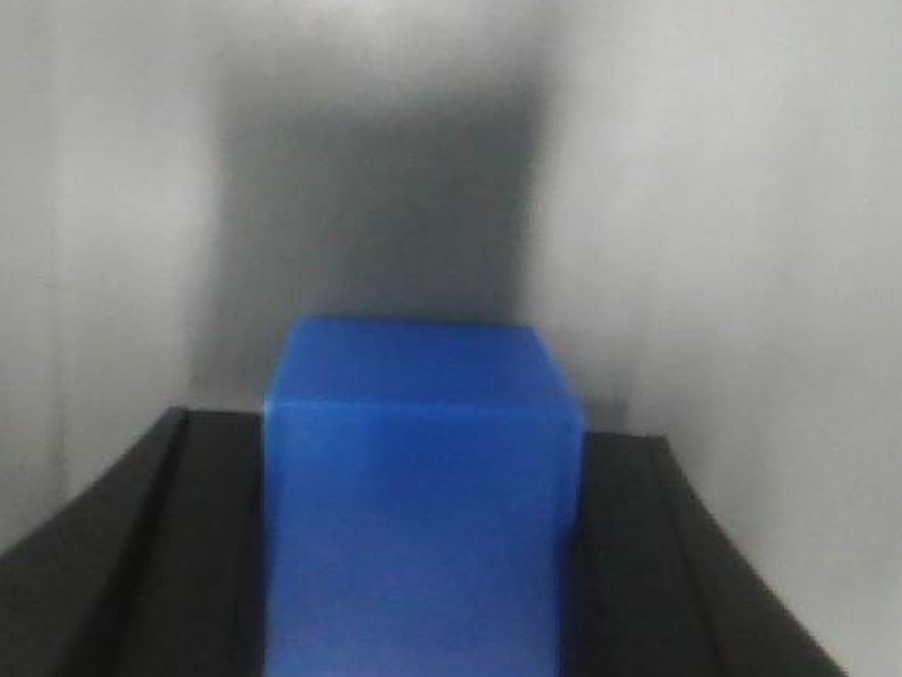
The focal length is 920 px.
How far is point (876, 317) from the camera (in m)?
0.14
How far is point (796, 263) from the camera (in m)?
0.14
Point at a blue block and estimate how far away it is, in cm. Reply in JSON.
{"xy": [424, 441], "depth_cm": 10.3}
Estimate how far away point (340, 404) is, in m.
0.10
